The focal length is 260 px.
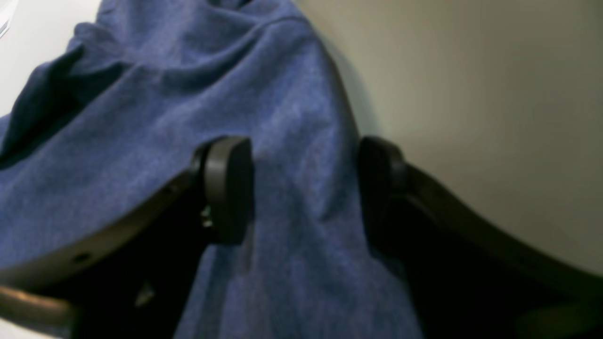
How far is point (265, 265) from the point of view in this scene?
107 millimetres

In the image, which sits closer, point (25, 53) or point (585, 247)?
point (585, 247)

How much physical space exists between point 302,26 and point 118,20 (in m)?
0.131

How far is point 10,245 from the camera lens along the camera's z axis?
0.443 feet

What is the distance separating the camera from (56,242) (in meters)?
0.132

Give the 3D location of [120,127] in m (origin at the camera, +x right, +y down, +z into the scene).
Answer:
(-0.102, -0.024, 0.145)

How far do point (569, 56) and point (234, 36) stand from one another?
6.51 inches

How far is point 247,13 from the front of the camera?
150 millimetres

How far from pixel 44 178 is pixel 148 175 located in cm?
6.3

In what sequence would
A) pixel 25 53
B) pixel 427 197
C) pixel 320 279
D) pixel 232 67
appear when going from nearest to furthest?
pixel 427 197 < pixel 320 279 < pixel 232 67 < pixel 25 53

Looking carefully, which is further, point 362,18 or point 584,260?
point 362,18

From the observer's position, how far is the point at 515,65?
123 mm

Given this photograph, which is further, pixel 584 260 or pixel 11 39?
pixel 11 39

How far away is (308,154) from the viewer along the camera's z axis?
0.117 metres

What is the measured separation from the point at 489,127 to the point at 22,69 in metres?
0.358

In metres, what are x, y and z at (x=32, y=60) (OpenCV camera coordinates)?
(-0.238, -0.096, 0.223)

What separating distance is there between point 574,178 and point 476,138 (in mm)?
40

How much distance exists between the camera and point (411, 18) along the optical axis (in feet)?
0.467

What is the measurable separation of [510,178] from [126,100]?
19.8 cm

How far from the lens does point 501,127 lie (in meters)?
0.117

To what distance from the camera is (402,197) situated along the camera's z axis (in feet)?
0.250

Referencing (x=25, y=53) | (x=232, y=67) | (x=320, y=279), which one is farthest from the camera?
(x=25, y=53)

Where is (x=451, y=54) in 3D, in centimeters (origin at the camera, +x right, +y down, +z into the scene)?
(7.6, -5.9, 13.2)
